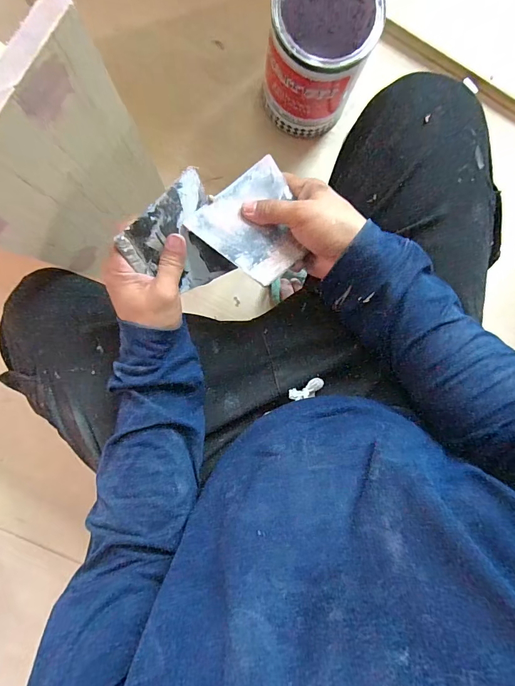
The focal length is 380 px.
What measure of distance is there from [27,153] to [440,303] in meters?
0.39

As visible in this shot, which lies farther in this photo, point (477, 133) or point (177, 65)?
point (177, 65)

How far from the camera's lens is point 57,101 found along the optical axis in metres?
0.30

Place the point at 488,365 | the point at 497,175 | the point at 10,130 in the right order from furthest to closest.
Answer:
the point at 497,175 → the point at 488,365 → the point at 10,130

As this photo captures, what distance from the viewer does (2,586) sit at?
0.73 m

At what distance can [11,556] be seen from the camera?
2.466 ft

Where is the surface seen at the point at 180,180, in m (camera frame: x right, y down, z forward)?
(-0.071, -0.151, 0.348)

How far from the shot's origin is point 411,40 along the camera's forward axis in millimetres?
714

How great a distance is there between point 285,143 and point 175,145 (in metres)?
0.22

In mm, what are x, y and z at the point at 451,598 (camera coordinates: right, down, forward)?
(124, 164, 241)

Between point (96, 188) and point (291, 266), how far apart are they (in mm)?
238

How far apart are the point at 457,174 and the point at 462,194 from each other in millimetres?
19

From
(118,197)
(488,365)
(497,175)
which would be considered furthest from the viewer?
(497,175)

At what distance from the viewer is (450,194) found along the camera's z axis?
0.37m

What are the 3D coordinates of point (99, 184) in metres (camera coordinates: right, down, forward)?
(-0.175, -0.177, 0.418)

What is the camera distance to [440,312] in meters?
0.37

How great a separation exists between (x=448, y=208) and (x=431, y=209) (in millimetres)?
16

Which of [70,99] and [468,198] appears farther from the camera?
[468,198]

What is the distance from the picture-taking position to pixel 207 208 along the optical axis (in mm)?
370

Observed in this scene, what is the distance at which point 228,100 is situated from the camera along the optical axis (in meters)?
0.73

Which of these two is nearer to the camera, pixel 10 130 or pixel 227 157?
pixel 10 130

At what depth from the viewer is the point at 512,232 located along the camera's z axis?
2.569 ft

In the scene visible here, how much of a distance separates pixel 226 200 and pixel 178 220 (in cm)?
5.2
